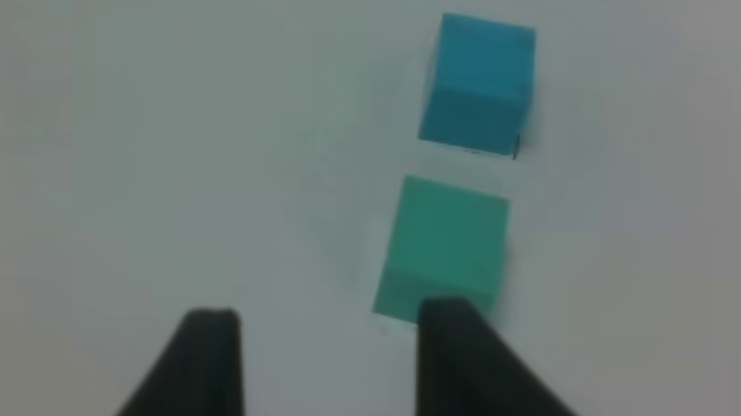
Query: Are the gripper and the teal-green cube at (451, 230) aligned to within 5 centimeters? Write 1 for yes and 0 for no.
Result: 0
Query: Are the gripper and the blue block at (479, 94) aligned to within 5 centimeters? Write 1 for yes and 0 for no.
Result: 0
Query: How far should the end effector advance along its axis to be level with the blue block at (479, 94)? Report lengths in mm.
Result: Roughly 273 millimeters.
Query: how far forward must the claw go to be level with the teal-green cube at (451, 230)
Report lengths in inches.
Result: Roughly 8 inches.
